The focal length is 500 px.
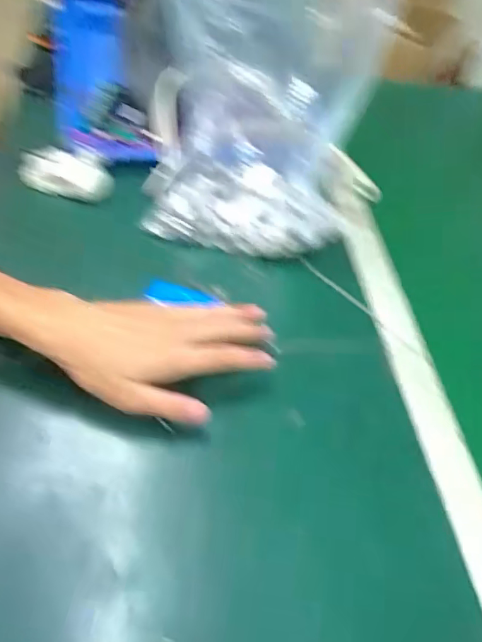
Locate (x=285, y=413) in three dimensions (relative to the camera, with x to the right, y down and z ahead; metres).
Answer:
(0.039, 0.080, 0.436)

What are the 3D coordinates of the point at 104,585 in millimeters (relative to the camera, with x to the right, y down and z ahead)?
(-92, 179, 348)

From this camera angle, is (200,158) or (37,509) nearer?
(37,509)

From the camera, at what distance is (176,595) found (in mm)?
350

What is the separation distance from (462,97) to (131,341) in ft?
2.582

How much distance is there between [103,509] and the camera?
374 mm

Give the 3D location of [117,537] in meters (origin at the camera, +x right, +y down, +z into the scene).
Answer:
(-0.088, 0.154, 0.366)

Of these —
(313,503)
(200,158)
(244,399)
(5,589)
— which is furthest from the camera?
(200,158)

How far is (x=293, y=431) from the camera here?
0.425 metres

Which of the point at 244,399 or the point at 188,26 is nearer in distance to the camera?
the point at 244,399

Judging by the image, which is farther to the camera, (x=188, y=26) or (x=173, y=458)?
(x=188, y=26)

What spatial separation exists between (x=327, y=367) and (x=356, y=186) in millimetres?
286

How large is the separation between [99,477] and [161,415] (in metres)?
0.064

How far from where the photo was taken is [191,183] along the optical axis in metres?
0.572

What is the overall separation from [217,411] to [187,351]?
0.196 ft

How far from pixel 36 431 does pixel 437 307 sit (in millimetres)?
765

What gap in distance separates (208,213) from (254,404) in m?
0.217

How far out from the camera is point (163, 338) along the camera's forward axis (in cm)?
40.8

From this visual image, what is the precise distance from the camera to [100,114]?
0.626 meters

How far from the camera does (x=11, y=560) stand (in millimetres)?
348

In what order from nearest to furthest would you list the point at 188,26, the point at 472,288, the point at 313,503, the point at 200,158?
the point at 313,503 → the point at 188,26 → the point at 200,158 → the point at 472,288

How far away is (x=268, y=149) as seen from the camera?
0.569 metres

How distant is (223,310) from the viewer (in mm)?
454
